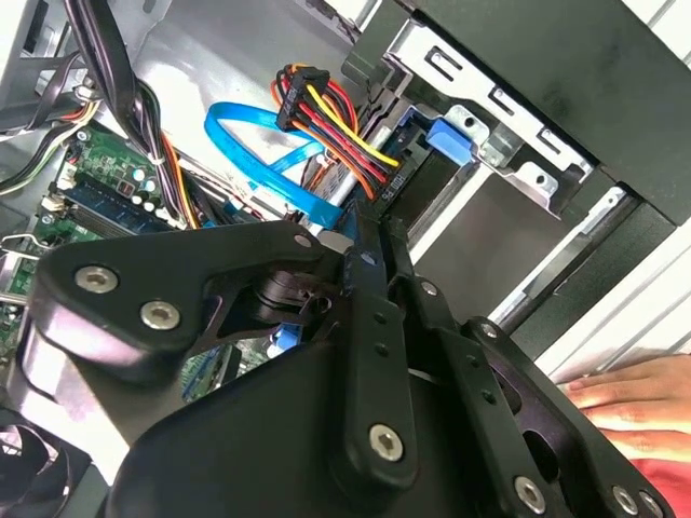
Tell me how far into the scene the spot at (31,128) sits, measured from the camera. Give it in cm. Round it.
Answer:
22
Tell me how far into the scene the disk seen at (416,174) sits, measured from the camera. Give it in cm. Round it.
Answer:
16
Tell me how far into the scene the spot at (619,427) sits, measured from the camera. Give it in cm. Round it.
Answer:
35
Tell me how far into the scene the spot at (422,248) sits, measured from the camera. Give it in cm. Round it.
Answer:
18
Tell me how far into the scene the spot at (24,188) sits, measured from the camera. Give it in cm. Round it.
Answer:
31
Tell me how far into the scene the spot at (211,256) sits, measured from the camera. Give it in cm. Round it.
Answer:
9
